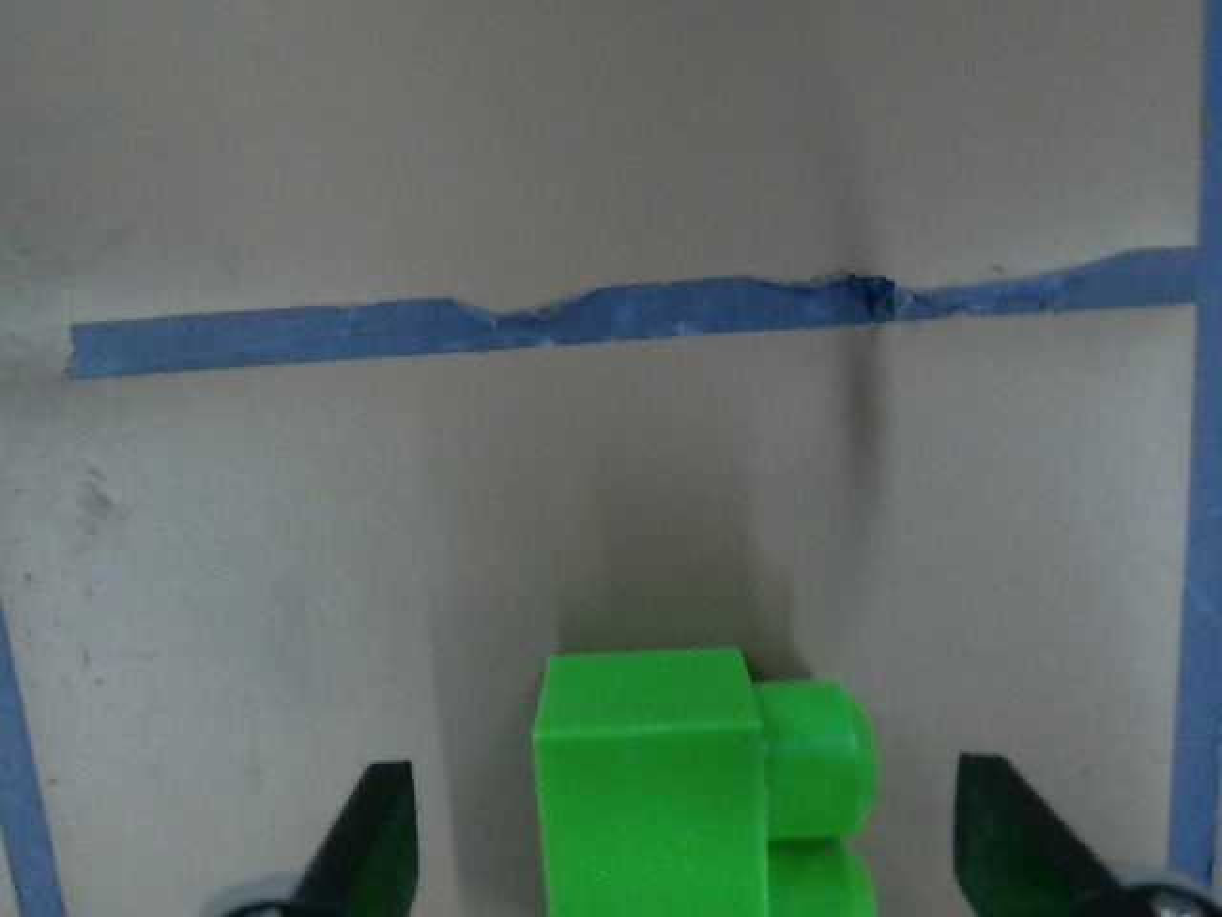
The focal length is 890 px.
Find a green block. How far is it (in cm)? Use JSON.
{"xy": [676, 765], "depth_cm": 14.5}
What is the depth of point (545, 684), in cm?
16.2
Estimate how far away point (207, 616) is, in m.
0.175
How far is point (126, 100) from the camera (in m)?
0.157
